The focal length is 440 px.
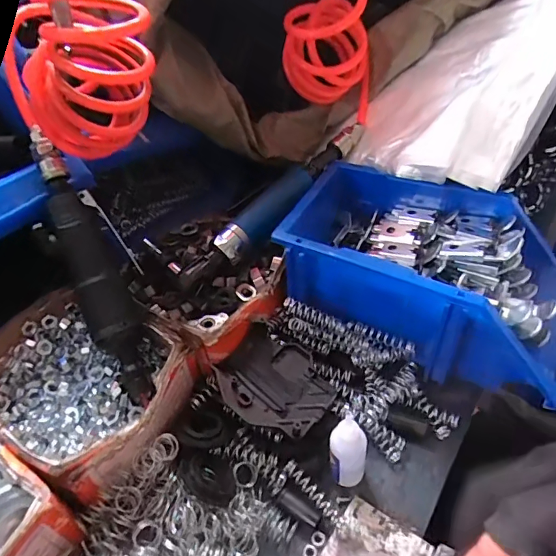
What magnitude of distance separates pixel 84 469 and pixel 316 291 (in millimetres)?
222

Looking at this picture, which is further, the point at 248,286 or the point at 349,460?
the point at 248,286

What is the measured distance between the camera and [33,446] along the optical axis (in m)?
0.35

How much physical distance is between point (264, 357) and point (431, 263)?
17.0cm

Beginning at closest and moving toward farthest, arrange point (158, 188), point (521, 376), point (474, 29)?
point (521, 376) < point (474, 29) < point (158, 188)

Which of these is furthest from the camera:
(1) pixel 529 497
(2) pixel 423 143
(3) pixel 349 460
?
(2) pixel 423 143

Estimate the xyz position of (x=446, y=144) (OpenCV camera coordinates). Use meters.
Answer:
(0.151, -0.120, 0.396)

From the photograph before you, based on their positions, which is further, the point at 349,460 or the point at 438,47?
the point at 438,47

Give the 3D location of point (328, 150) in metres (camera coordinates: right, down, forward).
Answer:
(0.056, -0.141, 0.486)

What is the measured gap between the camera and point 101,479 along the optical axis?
313mm

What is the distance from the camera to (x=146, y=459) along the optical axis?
328 millimetres

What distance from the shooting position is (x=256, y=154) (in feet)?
1.77

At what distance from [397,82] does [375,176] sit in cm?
12.7

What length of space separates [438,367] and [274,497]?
0.566 feet

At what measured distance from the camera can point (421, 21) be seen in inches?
18.85

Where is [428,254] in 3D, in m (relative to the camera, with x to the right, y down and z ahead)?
(0.136, -0.021, 0.399)

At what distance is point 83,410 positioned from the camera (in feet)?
1.22

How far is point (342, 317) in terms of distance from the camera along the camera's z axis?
15.85 inches

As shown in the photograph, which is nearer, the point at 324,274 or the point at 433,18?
the point at 324,274

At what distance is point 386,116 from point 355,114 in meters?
0.04

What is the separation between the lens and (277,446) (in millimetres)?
349

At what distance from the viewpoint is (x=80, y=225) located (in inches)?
14.55

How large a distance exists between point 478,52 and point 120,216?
431 millimetres
